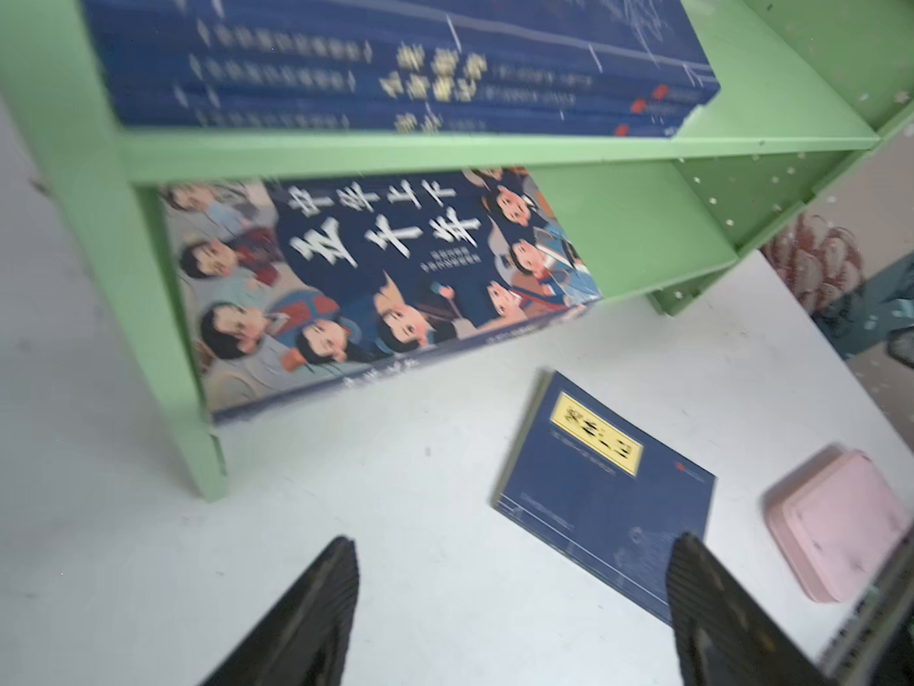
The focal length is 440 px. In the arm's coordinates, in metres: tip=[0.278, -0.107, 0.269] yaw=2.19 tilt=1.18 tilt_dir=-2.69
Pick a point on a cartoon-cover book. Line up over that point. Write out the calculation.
Cartoon-cover book: at (340, 279)
Where the gripper would land: (353, 646)
Gap right in the image ≈ -0.055 m
Gap up in the image ≈ 0.137 m
Image right, in the arm's axes = (cos(yaw), sin(yaw)) = (cos(2.19), sin(2.19)) = (-0.580, 0.814)
Image up, in the arm's axes = (-sin(yaw), cos(yaw)) = (-0.814, -0.580)
Move = gap right · image right + gap up · image up = -0.055 · (-0.580, 0.814) + 0.137 · (-0.814, -0.580) = (-0.080, -0.124) m
Target = tip + move = (0.278, -0.107) + (-0.080, -0.124) = (0.198, -0.231) m
Length of the move = √((-0.080)² + (-0.124)²) = 0.148 m
Lined up before the move (within 0.02 m)? 0.148 ≥ 0.02, so no
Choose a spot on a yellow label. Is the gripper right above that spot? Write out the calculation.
Yellow label: at (573, 416)
Where the gripper would land: (353, 646)
Gap right in the image ≈ 0.162 m
Gap up in the image ≈ 0.163 m
Image right, in the arm's axes = (cos(yaw), sin(yaw)) = (cos(2.19), sin(2.19)) = (-0.580, 0.814)
Image up, in the arm's axes = (-sin(yaw), cos(yaw)) = (-0.814, -0.580)
Move = gap right · image right + gap up · image up = 0.162 · (-0.580, 0.814) + 0.163 · (-0.814, -0.580) = (-0.227, 0.037) m
Target = tip + move = (0.278, -0.107) + (-0.227, 0.037) = (0.051, -0.070) m
Length of the move = √((-0.227)² + 0.037²) = 0.230 m
Lined up (within 0.02 m)? 0.230 ≥ 0.02, so no
